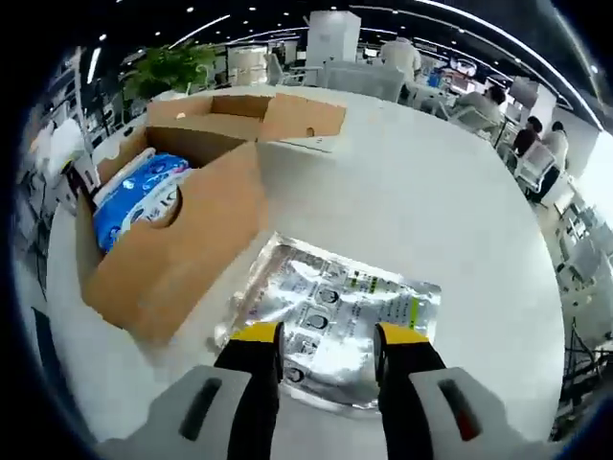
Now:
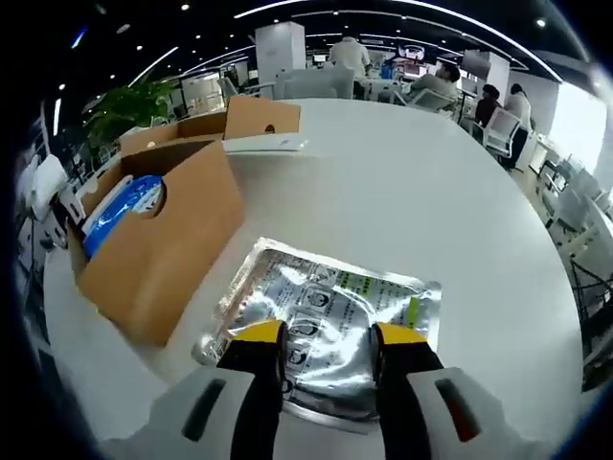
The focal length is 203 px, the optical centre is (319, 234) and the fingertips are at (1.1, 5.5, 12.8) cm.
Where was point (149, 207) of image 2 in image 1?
[165, 202]
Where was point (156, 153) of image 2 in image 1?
[183, 133]
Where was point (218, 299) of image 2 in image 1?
[233, 292]
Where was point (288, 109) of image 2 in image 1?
[333, 111]
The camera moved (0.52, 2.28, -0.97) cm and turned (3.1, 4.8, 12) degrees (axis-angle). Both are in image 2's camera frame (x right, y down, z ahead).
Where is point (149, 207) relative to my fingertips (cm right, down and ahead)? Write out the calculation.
Match in image 1: (165, 202)
Lens distortion: too large to triangulate
Estimated depth ≈ 11.3 cm
Right of the camera ≈ -12.9 cm
Down from the camera ≈ -2.0 cm
From the fingertips = (right, down, depth) − fingertips = (-12.9, -2.0, 11.3) − (1.1, 5.5, 12.8) = (-14.0, -7.5, -1.5) cm
Between the fingers? no
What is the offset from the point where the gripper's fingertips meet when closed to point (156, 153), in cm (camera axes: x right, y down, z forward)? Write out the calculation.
Match in image 1: (183, 133)
Lens distortion: too large to triangulate
Estimated depth ≈ 17.0 cm
Right of the camera ≈ -19.6 cm
Down from the camera ≈ -9.7 cm
From the fingertips = (right, down, depth) − fingertips = (-19.6, -9.7, 17.0) − (1.1, 5.5, 12.8) = (-20.7, -15.2, 4.2) cm
Between the fingers? no
